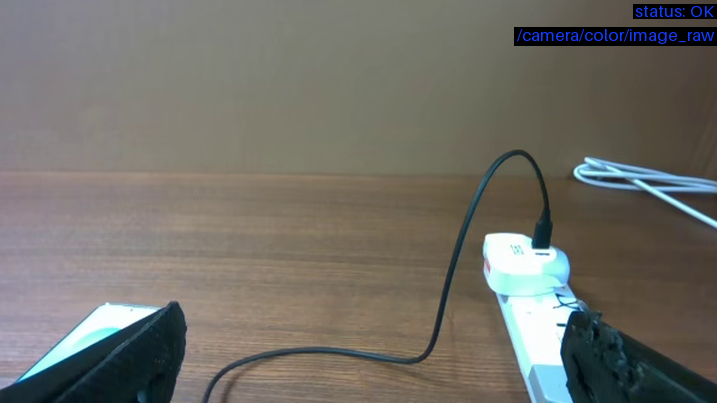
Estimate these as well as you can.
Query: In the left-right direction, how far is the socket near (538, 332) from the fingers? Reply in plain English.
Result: Measured sideways from the fingers, the position of the socket near (538, 332) is 129 mm to the right.
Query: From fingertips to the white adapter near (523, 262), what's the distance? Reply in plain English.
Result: The straight-line distance between the gripper tips and the white adapter near (523, 262) is 280 mm.
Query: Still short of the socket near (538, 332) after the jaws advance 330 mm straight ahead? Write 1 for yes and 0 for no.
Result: 0
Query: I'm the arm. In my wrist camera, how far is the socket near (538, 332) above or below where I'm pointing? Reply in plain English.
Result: On the wrist cam picture, the socket near (538, 332) is away from where the fingers aim, vertically, by 164 mm down.
